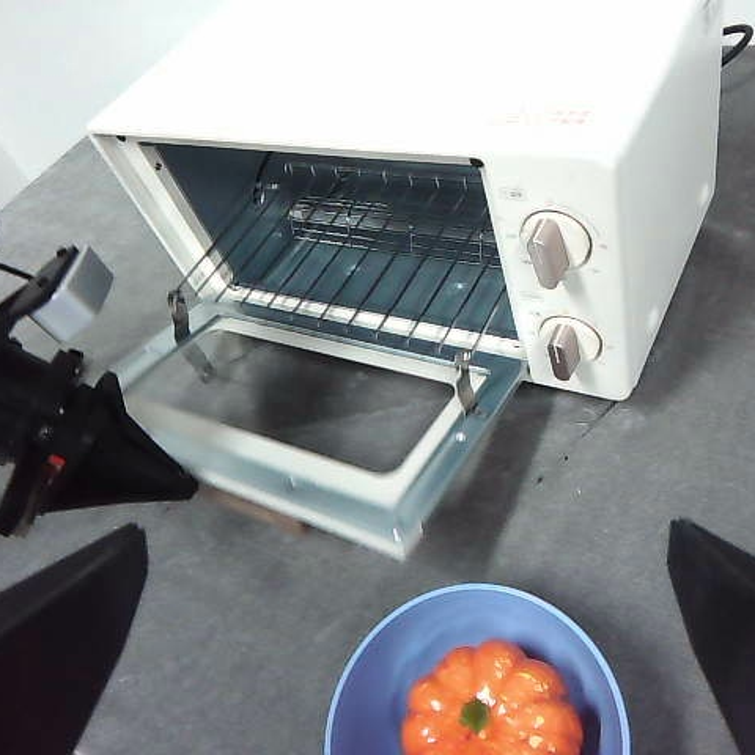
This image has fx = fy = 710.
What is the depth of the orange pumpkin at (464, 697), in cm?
31.9
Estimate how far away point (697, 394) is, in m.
0.455
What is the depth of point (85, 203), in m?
0.844
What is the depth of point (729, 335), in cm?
47.8
